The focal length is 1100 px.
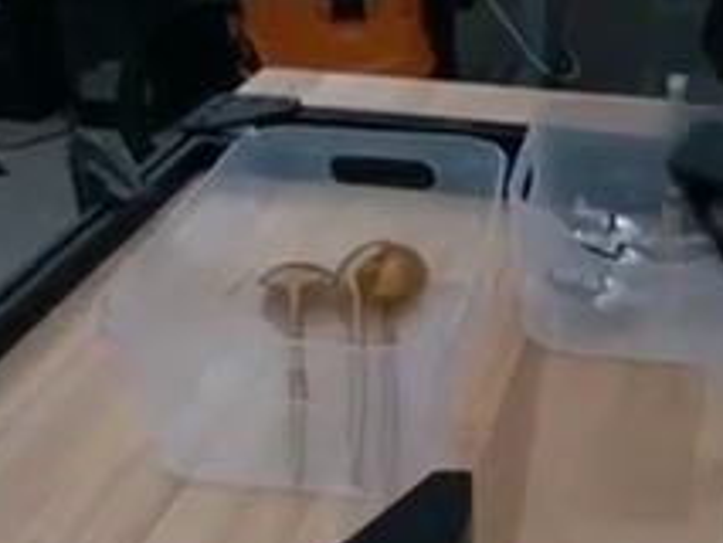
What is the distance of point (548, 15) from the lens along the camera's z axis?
293.8 centimetres

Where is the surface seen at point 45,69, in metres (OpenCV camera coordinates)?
(-0.805, -0.520, 3.068)

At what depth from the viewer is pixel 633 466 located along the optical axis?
455mm

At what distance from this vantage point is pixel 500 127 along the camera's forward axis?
0.734m

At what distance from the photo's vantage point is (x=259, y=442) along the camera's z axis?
45.7 cm

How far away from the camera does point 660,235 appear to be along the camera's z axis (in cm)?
61.3

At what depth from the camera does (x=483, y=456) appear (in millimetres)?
471

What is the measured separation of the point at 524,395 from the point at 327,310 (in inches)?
4.79

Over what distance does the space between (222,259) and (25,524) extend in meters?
0.218

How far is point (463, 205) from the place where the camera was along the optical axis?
26.64 inches

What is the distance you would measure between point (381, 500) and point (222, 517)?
2.53 inches

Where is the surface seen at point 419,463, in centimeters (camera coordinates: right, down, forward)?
(2.5, 8.1, 46.1)

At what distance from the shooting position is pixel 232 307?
59.0cm

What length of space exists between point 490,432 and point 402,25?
7.377 feet

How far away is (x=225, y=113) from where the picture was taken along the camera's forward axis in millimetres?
772

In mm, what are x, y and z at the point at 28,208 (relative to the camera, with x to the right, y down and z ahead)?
(-746, -138, 2680)

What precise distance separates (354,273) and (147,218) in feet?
0.560

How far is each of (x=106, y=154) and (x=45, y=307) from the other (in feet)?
0.411
